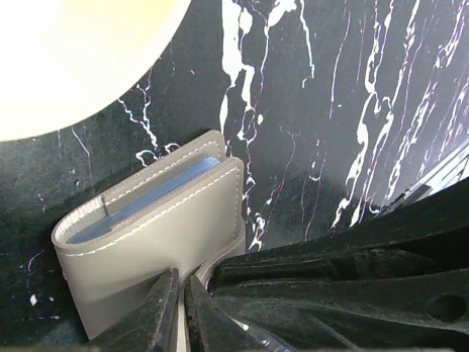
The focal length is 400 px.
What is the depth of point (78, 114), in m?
0.062
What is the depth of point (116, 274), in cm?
12.6
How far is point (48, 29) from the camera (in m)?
0.081
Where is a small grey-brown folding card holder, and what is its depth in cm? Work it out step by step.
Position in the image: (170, 216)
Edges: (68, 282), (242, 187)
Size in pixels = √((242 - 68)² + (282 - 187)²) = 198 px
True size ≈ 7.0 cm
Depth = focal length × true size / size in pixels = 400 × 7.0 / 198 = 14.1 cm
